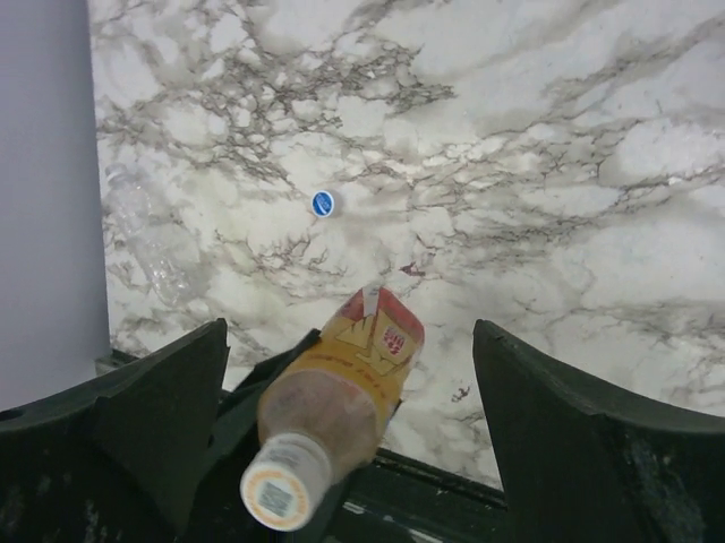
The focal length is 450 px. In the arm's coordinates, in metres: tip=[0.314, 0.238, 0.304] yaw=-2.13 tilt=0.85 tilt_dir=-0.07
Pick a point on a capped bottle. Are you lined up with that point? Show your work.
Capped bottle: pixel (351, 385)
Where the gripper would land if it went straight down: (515, 254)
Offset right in the image: about -0.025 m
Offset up in the image: about -0.038 m
Image right, in the arm's axes = (cos(yaw), sin(yaw)) = (cos(-2.13), sin(-2.13)) = (-0.531, -0.848)
Image up, in the arm's axes = (-sin(yaw), cos(yaw)) = (0.848, -0.531)
Move = offset right * image right + offset up * image up = -0.025 * (-0.531, -0.848) + (-0.038) * (0.848, -0.531) = (-0.019, 0.041) m
New position = tip + move = (0.314, 0.238) + (-0.019, 0.041) = (0.295, 0.279) m
Distance to move = sqrt((-0.019)^2 + 0.041^2) = 0.045 m
Lined up (within 0.02 m)? 0.045 >= 0.02, so no
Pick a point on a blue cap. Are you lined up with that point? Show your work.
Blue cap: pixel (323, 203)
Where the gripper would land if it went straight down: (515, 254)
Offset right in the image: about -0.194 m
Offset up in the image: about 0.051 m
Image right, in the arm's axes = (cos(yaw), sin(yaw)) = (cos(-2.13), sin(-2.13)) = (-0.531, -0.848)
Image up, in the arm's axes = (-sin(yaw), cos(yaw)) = (0.848, -0.531)
Move = offset right * image right + offset up * image up = -0.194 * (-0.531, -0.848) + 0.051 * (0.848, -0.531) = (0.146, 0.137) m
New position = tip + move = (0.314, 0.238) + (0.146, 0.137) = (0.460, 0.375) m
Distance to move = sqrt(0.146^2 + 0.137^2) = 0.200 m
Lined up (within 0.02 m)? 0.200 >= 0.02, so no
